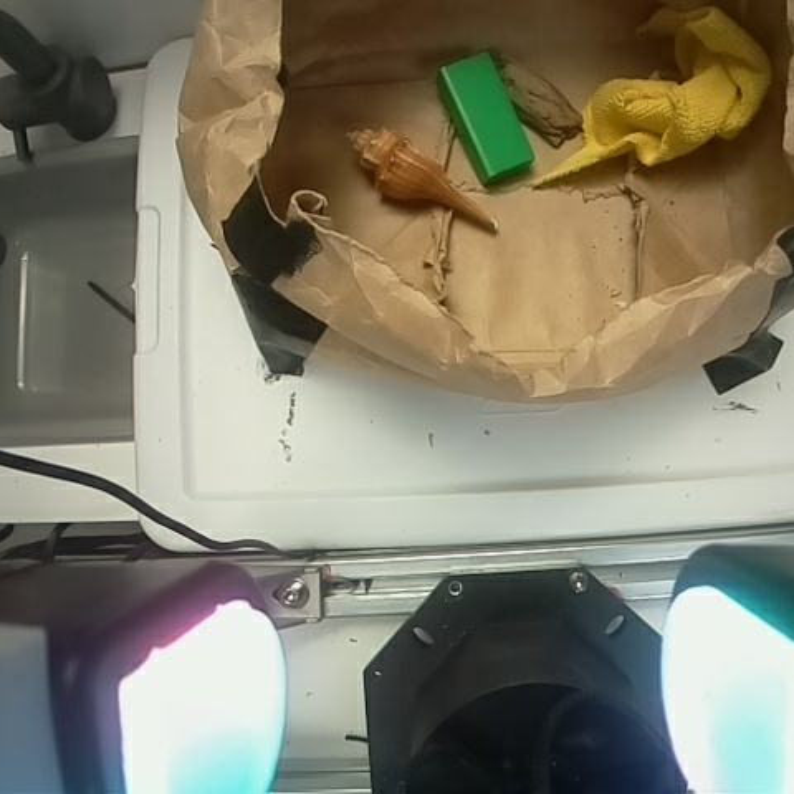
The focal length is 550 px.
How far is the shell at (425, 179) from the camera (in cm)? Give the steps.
Actual size ~ 2.5 cm
Endpoints: (407, 204), (437, 165)
Apparent size = sqrt((437 - 407)**2 + (204 - 165)**2) = 49 px
Depth = focal length * actual size / apparent size = 550 * 2.5 / 49 = 28.1 cm
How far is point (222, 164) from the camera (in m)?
0.177
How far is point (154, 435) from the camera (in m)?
0.290
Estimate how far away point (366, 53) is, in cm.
28.9
